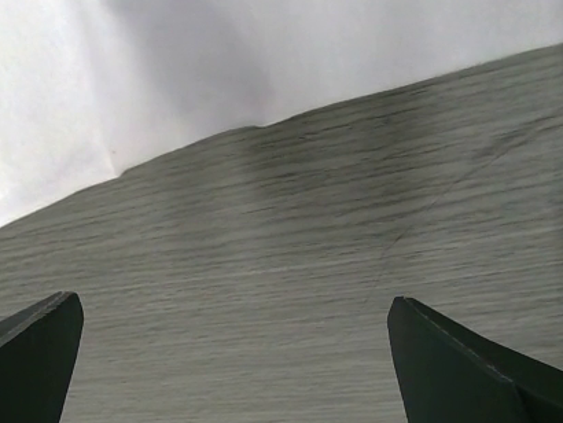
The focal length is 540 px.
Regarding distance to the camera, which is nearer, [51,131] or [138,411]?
[51,131]

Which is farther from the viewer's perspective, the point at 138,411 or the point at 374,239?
the point at 138,411

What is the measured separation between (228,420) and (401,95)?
6.27 inches

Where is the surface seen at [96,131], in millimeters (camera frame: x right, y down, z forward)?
(-72, -31, 206)

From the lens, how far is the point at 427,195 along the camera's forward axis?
19.0cm

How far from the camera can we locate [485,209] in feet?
0.615

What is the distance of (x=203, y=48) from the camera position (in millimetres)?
188

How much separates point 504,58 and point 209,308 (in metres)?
0.141

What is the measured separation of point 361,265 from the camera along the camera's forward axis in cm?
20.3

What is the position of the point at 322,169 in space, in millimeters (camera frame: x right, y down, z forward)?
(14, -15, 194)

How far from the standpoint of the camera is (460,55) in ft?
0.570

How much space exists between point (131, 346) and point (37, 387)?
0.128 metres

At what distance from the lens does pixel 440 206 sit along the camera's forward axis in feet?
0.624

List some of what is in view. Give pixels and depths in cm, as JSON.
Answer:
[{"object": "hem", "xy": [260, 120], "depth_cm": 19.2}]

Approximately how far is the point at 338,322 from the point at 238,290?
0.042 metres

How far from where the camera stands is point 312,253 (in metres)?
0.205

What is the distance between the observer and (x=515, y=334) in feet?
0.656

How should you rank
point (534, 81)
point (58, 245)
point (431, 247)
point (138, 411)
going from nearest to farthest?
point (534, 81) → point (431, 247) → point (58, 245) → point (138, 411)
